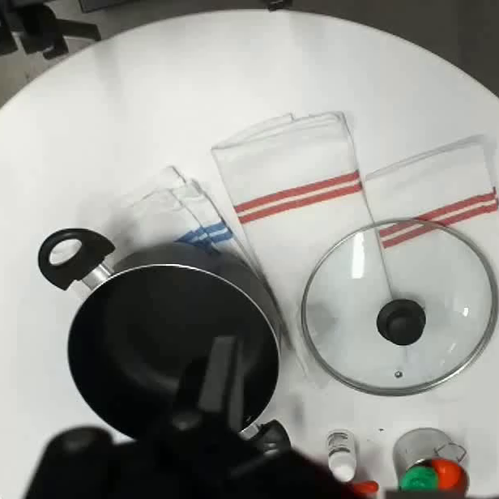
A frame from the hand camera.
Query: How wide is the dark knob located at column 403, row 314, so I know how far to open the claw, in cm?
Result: 5.6 cm.
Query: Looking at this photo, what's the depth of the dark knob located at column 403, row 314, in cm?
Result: 71.8 cm.
